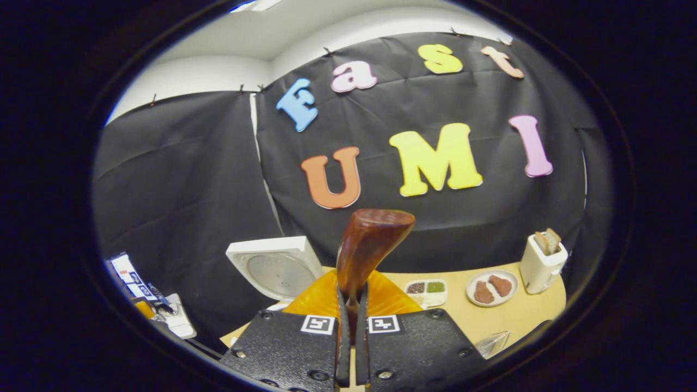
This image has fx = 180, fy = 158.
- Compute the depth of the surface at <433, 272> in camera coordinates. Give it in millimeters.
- Roughly 694 millimeters.
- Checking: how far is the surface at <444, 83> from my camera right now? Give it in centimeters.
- Roughly 54.4 centimeters from the viewpoint.
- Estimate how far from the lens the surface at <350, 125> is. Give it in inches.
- About 30.1 inches from the camera.
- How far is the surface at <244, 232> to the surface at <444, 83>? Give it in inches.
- The distance is about 55.2 inches.
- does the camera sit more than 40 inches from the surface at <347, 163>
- nope
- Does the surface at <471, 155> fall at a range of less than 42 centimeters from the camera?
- nope
